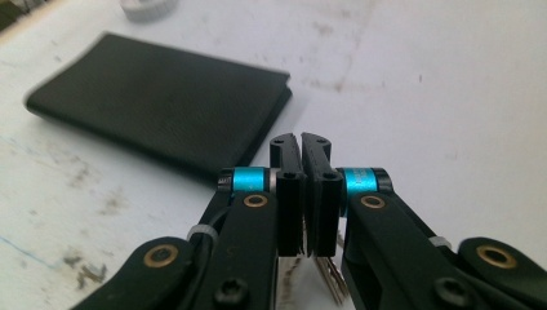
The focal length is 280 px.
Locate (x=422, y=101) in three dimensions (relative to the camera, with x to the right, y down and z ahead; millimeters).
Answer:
(103, -36, 190)

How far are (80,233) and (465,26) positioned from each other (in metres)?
0.319

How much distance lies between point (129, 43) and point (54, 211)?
14.8cm

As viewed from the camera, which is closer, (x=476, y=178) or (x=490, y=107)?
(x=476, y=178)

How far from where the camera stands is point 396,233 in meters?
0.062

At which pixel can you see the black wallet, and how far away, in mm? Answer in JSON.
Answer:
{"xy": [160, 102], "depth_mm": 193}

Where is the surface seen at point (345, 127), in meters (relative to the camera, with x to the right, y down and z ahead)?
(0.048, -0.018, 0.185)

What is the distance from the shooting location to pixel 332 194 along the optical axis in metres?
0.082

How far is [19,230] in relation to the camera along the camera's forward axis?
0.169 meters

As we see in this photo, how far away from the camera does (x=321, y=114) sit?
193 millimetres

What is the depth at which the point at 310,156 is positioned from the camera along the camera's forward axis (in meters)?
0.096

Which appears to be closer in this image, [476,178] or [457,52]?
[476,178]

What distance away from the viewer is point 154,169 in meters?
0.183

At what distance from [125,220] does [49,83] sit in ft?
0.472

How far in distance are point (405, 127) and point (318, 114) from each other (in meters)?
0.057

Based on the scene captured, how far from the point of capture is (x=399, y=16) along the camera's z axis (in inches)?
9.71

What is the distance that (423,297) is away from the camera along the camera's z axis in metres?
0.046

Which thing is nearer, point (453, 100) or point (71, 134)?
point (453, 100)
